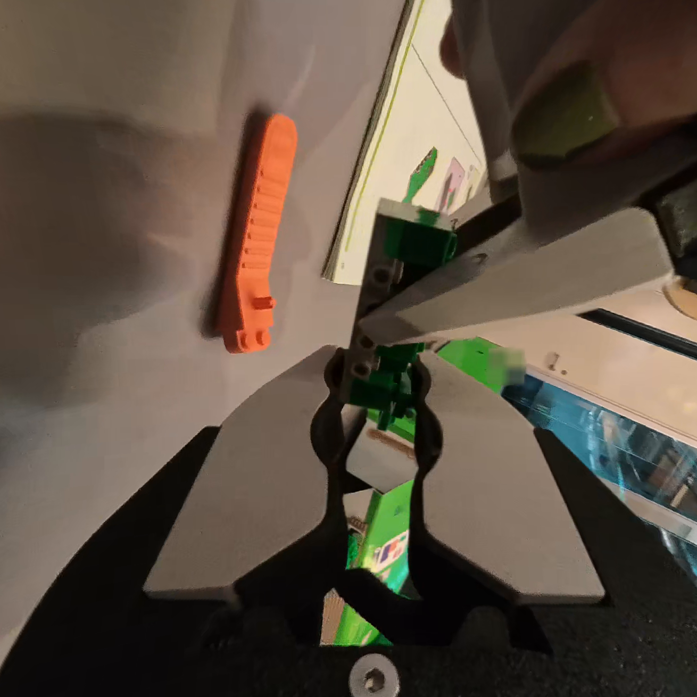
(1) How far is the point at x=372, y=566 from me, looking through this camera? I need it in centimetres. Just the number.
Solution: 27.1
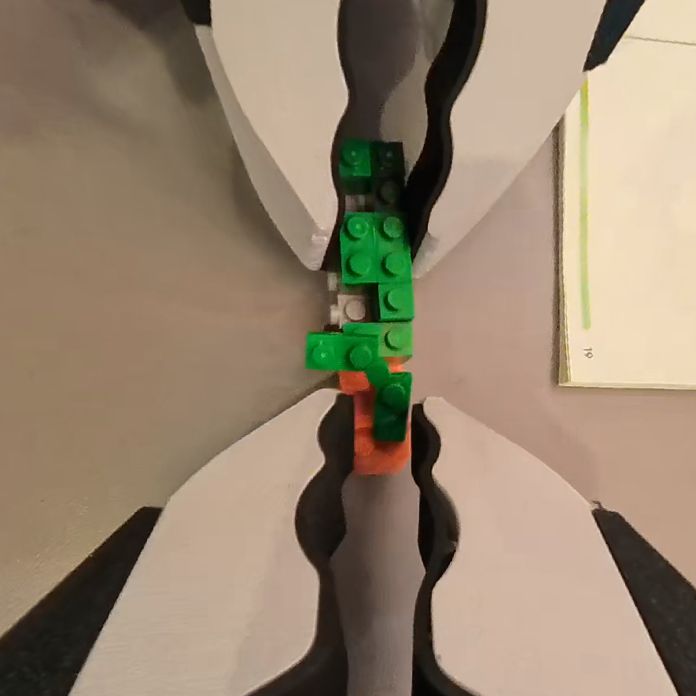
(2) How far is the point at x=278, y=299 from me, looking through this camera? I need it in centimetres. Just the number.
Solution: 16.5
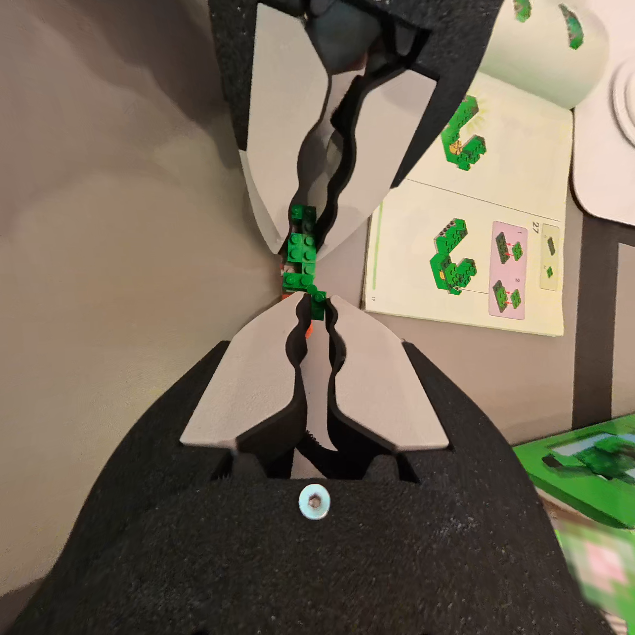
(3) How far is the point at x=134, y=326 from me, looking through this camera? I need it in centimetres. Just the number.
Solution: 14.3
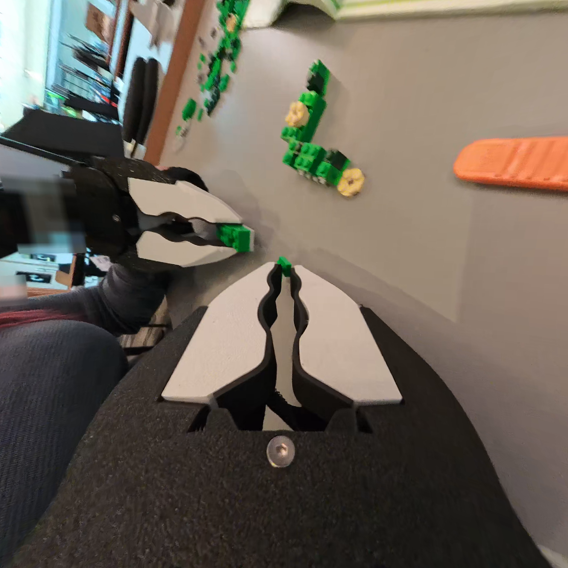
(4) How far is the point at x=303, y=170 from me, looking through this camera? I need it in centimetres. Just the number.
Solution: 15.7
